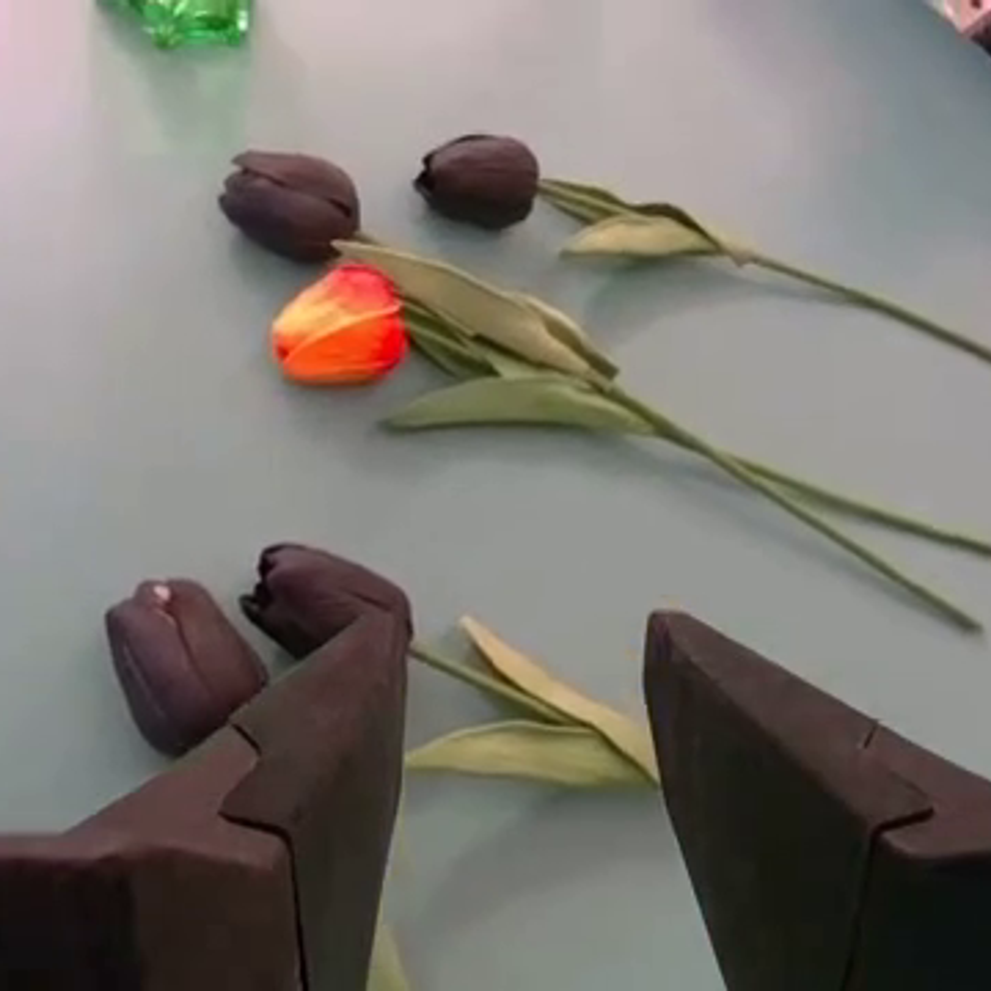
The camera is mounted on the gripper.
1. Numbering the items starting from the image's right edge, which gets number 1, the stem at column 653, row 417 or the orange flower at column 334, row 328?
the stem
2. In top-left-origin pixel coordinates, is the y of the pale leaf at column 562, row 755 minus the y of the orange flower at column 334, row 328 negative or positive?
positive
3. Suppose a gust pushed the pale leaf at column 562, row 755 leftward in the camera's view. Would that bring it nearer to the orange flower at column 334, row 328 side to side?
yes
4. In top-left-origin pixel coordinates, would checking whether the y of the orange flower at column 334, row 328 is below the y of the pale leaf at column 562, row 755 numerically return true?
yes
